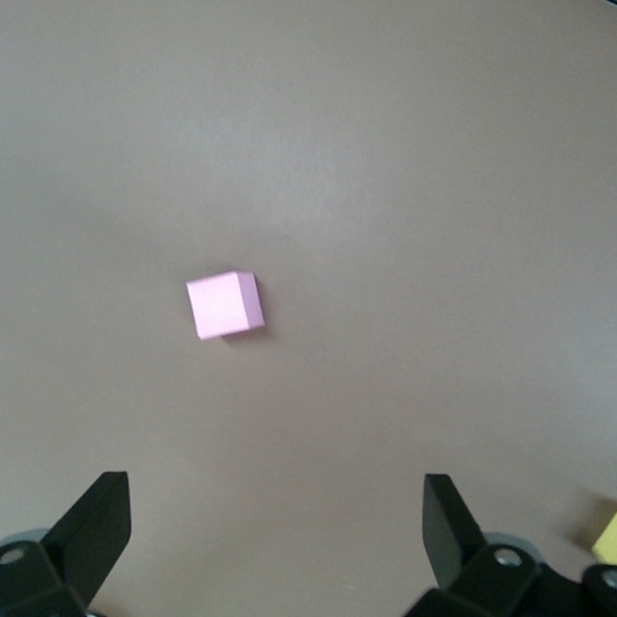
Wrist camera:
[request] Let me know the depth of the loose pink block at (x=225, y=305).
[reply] 21.4 inches
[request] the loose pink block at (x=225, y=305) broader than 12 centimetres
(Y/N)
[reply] N
